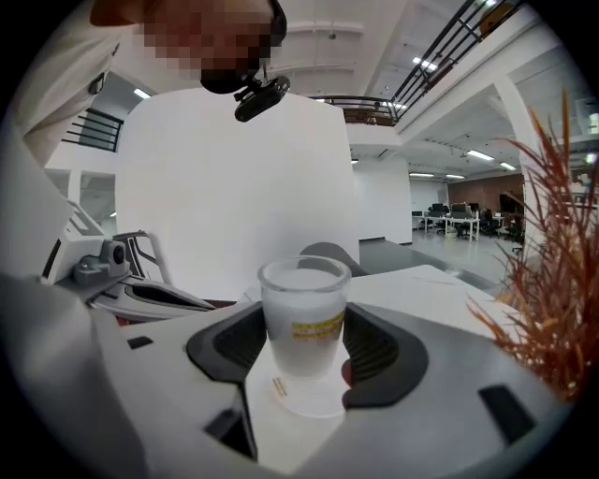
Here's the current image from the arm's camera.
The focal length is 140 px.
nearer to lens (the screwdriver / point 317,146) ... not visible
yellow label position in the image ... 318,329
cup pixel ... 301,308
